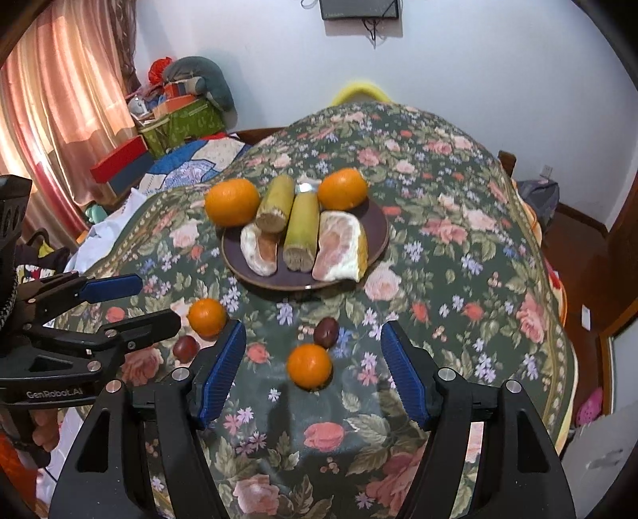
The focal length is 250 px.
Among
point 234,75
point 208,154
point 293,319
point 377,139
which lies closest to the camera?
point 293,319

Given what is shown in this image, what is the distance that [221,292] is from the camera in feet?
0.815

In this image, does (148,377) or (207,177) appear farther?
(207,177)

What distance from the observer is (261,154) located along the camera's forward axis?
0.538 metres

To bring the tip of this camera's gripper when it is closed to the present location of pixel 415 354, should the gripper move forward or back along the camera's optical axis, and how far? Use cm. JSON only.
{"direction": "back", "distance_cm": 4.7}

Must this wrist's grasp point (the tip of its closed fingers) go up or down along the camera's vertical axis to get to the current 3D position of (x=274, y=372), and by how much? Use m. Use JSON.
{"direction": "down", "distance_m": 0.051}

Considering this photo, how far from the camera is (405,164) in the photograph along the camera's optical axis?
400 millimetres

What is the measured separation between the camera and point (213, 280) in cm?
25.9

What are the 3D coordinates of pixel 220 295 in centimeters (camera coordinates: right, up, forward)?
(-9.6, -3.2, 24.6)

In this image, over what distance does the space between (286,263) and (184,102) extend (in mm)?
1591

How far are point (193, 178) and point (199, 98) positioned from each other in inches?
36.98

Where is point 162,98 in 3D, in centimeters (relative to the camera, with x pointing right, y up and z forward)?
(-100.3, 111.4, 114.3)

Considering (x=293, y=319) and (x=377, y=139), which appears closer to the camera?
(x=293, y=319)

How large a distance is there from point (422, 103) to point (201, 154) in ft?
3.859

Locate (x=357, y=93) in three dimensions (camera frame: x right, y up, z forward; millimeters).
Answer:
(258, 963, 1127)

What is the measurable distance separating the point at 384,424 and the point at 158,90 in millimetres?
2049

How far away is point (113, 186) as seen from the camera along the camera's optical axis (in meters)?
0.782

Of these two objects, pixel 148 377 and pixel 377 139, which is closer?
pixel 148 377

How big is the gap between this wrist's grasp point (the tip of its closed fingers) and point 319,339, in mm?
69

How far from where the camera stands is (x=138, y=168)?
0.870m

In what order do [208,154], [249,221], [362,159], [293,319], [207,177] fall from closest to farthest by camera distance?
[293,319] → [249,221] → [362,159] → [207,177] → [208,154]

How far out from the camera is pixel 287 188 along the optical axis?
0.959 ft

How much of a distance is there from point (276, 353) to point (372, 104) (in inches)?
23.82

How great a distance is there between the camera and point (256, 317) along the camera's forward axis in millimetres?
226

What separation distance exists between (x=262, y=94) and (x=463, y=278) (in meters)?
1.636

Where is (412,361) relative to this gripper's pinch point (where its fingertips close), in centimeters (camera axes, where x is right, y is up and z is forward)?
(3.5, 0.2, -5.1)

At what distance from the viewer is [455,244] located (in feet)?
0.830
